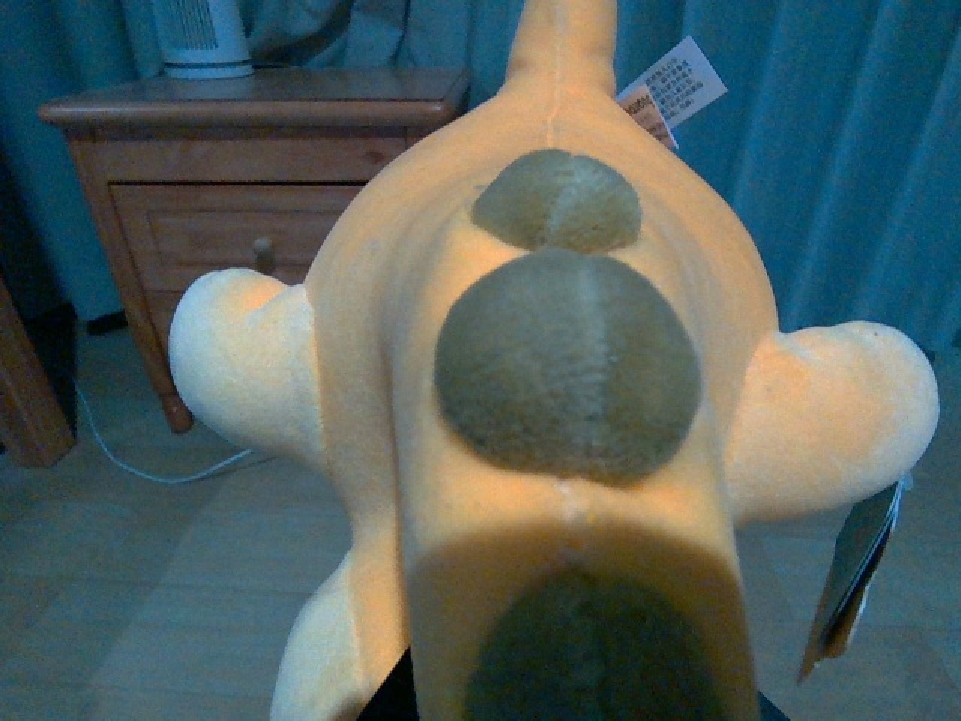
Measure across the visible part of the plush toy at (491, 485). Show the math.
Real size ~ 12.9 cm
Opposite edges: (282, 663), (759, 260)
Size in the image = sqrt((759 - 282)**2 + (663 - 260)**2) = 624 px
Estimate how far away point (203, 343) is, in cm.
12.6
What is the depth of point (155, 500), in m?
0.848
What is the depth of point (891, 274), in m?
1.036
